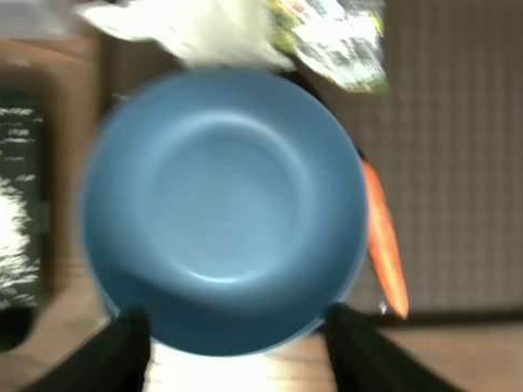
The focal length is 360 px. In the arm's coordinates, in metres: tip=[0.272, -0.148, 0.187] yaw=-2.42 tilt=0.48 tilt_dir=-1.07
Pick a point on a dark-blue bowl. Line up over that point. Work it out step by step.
Dark-blue bowl: pixel (223, 212)
Spot straight below the gripper: (207, 240)
Offset right in the image ≈ 0.013 m
Offset up in the image ≈ 0.022 m
Image right, in the arm's axes = (cos(yaw), sin(yaw)) = (cos(-2.42), sin(-2.42)) = (-0.751, -0.661)
Image up, in the arm's axes = (-sin(yaw), cos(yaw)) = (0.661, -0.751)
Move = offset right × image right + offset up × image up = 0.013 × (-0.751, -0.661) + 0.022 × (0.661, -0.751) = (0.005, -0.025) m
New position = tip + move = (0.272, -0.148) + (0.005, -0.025) = (0.277, -0.173) m
Length of the move = √(0.005² + (-0.025)²) = 0.025 m
Already lined up (within 0.02 m)? 0.025 ≥ 0.02, so no
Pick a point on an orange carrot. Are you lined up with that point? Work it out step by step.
Orange carrot: pixel (382, 246)
Spot straight below the gripper: (207, 240)
Offset right in the image ≈ 0.140 m
Offset up in the image ≈ -0.003 m
Image right, in the arm's axes = (cos(yaw), sin(yaw)) = (cos(-2.42), sin(-2.42)) = (-0.751, -0.661)
Image up, in the arm's axes = (-sin(yaw), cos(yaw)) = (0.661, -0.751)
Move = offset right × image right + offset up × image up = 0.140 × (-0.751, -0.661) + (-0.003) × (0.661, -0.751) = (-0.107, -0.090) m
New position = tip + move = (0.272, -0.148) + (-0.107, -0.090) = (0.165, -0.238) m
Length of the move = √((-0.107)² + (-0.090)²) = 0.140 m
Lined up (within 0.02 m)? 0.140 ≥ 0.02, so no
